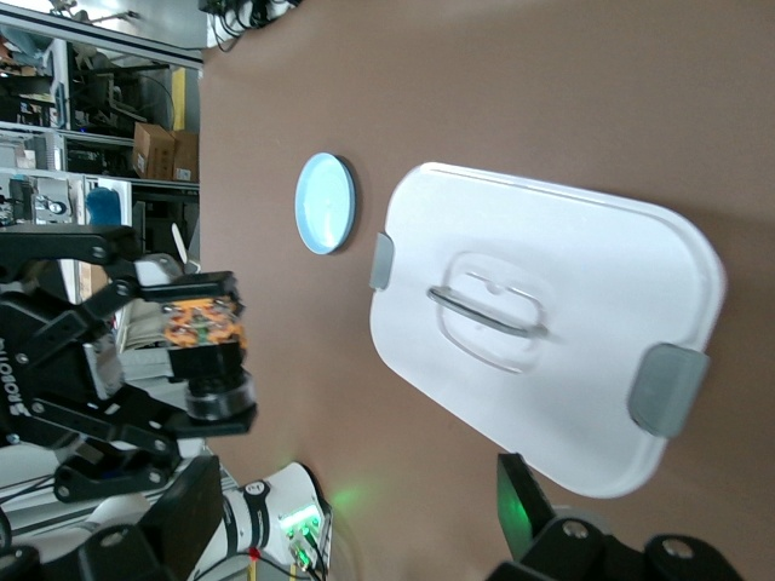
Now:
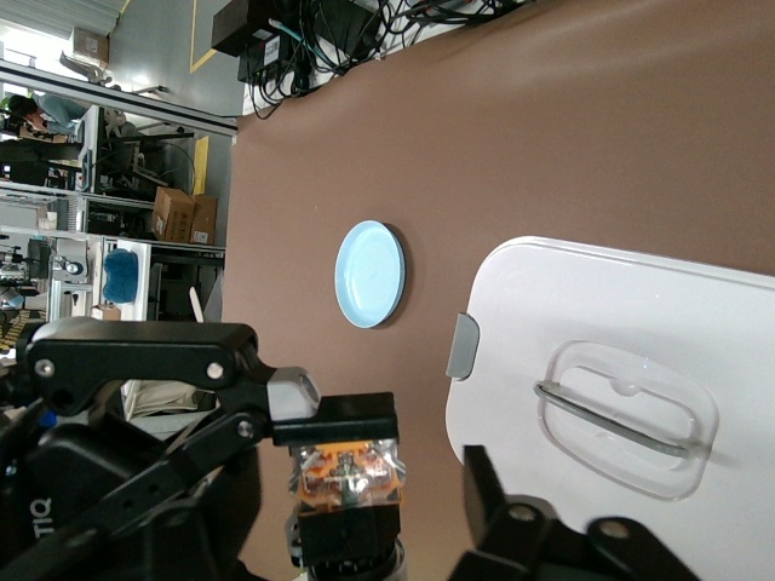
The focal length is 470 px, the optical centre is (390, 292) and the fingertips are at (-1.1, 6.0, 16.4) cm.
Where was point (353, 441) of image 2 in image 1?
[197, 299]
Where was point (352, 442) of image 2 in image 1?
[197, 300]
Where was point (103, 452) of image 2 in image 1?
[33, 308]
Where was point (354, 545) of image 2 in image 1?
[207, 369]
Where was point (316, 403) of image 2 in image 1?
[174, 276]
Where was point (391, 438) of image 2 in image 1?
[222, 296]
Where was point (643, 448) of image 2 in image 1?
[506, 335]
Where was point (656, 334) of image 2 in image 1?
[518, 243]
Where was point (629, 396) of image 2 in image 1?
[498, 295]
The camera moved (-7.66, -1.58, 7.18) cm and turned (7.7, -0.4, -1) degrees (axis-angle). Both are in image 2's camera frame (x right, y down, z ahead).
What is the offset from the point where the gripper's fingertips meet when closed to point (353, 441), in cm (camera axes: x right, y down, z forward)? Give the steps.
Match in image 1: (197, 299)
Lens distortion: small
With the camera's turn undone = (197, 299) rotated by (-7.7, 0.4, 1) degrees = (198, 359)
Shift in x = 198 - 353 = -155 px
Pixels from centre = 198 - 390 = -192 px
Depth = (focal length * move right - pixels from centre * move ahead) / shift = (470 * (-7.66) - (-192) * 7.18) / (-155) = (-3600.2 - (-1378.56)) / (-155) = -2221.64 / (-155) = 14.3 cm
Right of the camera = (x - centre x) * depth / focal length = (353 - 390) * 14.3 / 470 = -1.1 cm
Down from the camera = (y - centre y) * depth / focal length = (441 - 292) * 14.3 / 470 = 4.5 cm
Offset = (right, down, depth) - fingertips = (-1.1, 4.5, 14.3) - (-1.1, 6.0, 16.4) = (0.0, -1.5, -2.1) cm
Would the fingertips close on that exact spot? maybe
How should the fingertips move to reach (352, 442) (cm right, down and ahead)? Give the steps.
Match in image 1: (197, 300)
Lens distortion: small
With the camera's turn undone = (197, 300) rotated by (-7.7, 0.4, 1) degrees = (198, 360)
Shift in x = 198 - 352 = -154 px
Pixels from centre = 198 - 390 = -192 px
Depth = (focal length * move right - pixels from centre * move ahead) / shift = (470 * (-7.66) - (-192) * 7.18) / (-154) = (-3600.2 - (-1378.56)) / (-154) = -2221.64 / (-154) = 14.4 cm
Right of the camera = (x - centre x) * depth / focal length = (352 - 390) * 14.4 / 470 = -1.2 cm
Down from the camera = (y - centre y) * depth / focal length = (442 - 292) * 14.4 / 470 = 4.6 cm
Offset = (right, down, depth) - fingertips = (-1.2, 4.6, 14.4) - (-1.1, 6.0, 16.4) = (-0.1, -1.4, -2.0) cm
Would the fingertips close on that exact spot? maybe
